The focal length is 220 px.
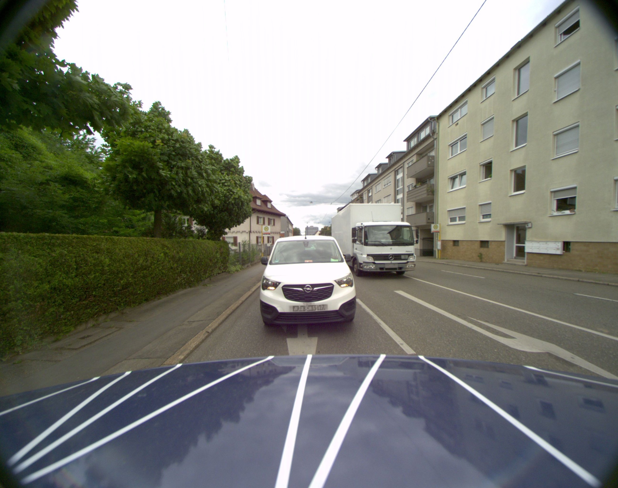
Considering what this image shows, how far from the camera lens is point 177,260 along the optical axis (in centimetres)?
626

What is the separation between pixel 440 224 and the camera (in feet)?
65.4

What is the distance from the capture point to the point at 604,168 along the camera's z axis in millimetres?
9307

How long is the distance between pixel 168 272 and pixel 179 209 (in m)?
1.82

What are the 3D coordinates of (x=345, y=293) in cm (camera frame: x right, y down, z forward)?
(63, 84, 389)

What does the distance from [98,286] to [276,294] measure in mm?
3206

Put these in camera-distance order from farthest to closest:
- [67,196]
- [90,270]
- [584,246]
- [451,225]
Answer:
[451,225] > [584,246] > [67,196] > [90,270]

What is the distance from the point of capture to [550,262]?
11.4 m

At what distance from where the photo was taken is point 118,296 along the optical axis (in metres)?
4.32

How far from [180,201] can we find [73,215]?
27.4 ft

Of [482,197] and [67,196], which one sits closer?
[67,196]

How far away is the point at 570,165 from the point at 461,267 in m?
7.22

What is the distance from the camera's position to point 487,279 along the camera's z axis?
9647 mm

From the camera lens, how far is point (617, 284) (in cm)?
797

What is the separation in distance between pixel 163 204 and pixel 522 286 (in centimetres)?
1226

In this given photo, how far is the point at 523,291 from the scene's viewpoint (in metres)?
7.14

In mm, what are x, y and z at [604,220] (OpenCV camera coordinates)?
(12659, -1121, 9331)

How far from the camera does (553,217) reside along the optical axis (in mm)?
11199

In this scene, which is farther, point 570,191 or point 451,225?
point 451,225

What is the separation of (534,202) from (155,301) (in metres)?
18.2

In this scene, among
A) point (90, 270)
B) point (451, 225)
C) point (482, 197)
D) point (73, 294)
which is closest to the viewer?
point (73, 294)

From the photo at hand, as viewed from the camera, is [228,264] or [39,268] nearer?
[39,268]

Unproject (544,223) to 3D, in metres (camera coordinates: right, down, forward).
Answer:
(12.58, -1.23, 11.64)
